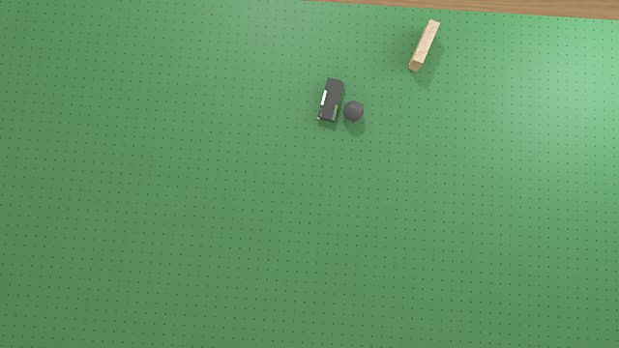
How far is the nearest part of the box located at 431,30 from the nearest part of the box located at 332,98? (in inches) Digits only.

5.0

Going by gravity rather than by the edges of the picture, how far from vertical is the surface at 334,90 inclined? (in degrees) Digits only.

90

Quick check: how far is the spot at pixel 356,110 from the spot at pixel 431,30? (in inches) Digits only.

8.1

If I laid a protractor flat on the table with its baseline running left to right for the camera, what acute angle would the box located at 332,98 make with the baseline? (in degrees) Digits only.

75

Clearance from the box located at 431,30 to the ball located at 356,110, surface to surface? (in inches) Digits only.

4.8

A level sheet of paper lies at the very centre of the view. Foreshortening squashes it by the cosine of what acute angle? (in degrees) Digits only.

7

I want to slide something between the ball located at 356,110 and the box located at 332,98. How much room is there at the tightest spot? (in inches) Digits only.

0.4

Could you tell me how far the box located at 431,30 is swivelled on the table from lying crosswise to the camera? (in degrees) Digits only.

66

